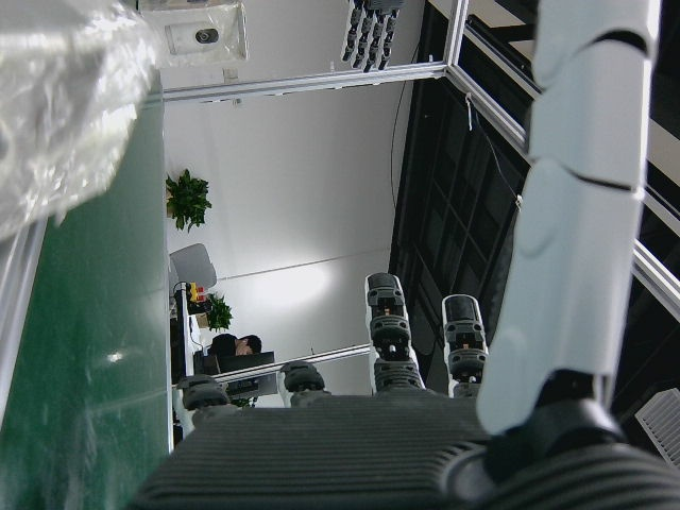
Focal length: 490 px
The actual distance between the surface at [547, 298] and the palm @ [351, 446] is close to 46 mm.
The camera is separated from the palm @ [351, 446] by 93 mm.
The surface at [581, 71] and the surface at [572, 149] are 15 mm apart.
The camera sees the surface at [561, 434] at a depth of 85 mm.
Relative to the camera, the surface at [547, 298] sits at a depth of 91 mm.
